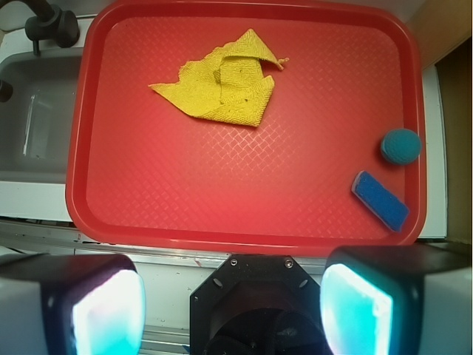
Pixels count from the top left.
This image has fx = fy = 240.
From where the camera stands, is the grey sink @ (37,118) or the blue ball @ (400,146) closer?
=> blue ball
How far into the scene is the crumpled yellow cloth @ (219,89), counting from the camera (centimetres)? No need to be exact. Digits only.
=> 28
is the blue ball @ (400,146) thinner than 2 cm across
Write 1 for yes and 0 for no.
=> 0
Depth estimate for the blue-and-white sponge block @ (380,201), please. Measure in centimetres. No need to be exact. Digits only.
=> 26
